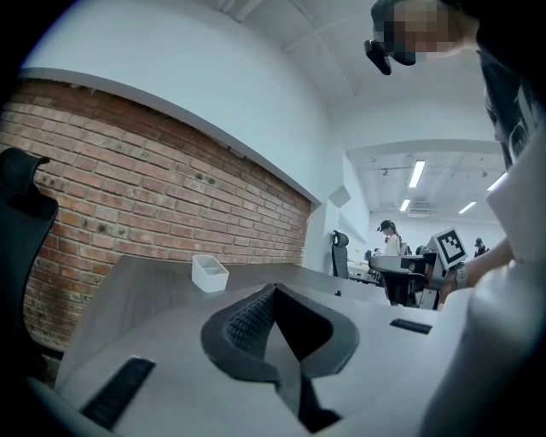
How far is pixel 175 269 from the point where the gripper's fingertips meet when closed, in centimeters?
55.9

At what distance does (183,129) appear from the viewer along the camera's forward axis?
0.526 m

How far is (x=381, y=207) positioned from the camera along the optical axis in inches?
172.76

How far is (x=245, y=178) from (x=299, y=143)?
23.85 inches

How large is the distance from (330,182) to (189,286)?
1463mm

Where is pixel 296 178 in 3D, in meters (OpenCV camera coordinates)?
(0.187, -0.316, 1.002)

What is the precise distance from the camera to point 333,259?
114.9 centimetres

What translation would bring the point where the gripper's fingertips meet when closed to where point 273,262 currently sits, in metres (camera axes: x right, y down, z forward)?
(-0.006, 0.313, 0.915)

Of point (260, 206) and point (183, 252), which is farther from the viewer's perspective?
point (260, 206)

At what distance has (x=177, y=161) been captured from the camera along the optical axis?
20.86 inches

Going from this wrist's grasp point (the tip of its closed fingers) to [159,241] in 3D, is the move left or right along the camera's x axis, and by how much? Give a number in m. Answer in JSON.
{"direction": "left", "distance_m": 0.537}

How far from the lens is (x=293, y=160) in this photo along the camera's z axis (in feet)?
3.216

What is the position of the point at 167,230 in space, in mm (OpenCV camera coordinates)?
(-502, 62, 511)

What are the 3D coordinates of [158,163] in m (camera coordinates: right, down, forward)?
(-0.546, -0.260, 0.464)

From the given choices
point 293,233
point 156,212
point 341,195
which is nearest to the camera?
point 156,212

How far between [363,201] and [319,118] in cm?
318.1

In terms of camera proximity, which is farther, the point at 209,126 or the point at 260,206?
the point at 260,206

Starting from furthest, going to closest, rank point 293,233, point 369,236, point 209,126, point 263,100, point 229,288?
point 369,236
point 293,233
point 263,100
point 209,126
point 229,288

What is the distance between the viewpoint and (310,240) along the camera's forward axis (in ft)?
4.400

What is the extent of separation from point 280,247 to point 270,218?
0.926ft

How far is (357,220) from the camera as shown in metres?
2.876

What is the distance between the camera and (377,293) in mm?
555

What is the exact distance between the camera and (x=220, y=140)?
63.0 centimetres

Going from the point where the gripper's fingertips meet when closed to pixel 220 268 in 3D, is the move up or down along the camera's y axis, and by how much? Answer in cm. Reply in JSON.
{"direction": "down", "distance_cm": 13.6}

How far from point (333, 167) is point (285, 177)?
742mm

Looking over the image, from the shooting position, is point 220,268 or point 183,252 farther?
point 183,252

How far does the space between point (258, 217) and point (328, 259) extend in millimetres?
965
